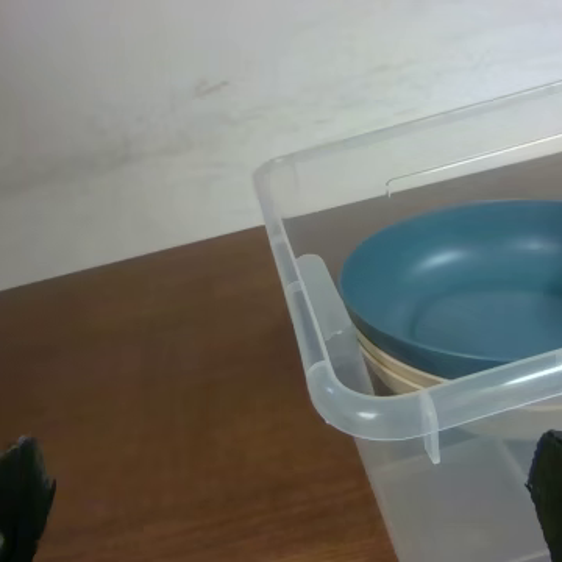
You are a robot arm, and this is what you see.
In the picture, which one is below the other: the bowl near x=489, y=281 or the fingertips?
the fingertips

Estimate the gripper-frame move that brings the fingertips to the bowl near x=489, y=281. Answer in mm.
right by 142 / down by 90 / forward by 262

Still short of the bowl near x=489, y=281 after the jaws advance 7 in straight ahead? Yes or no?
yes

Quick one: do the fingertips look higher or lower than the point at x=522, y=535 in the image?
higher

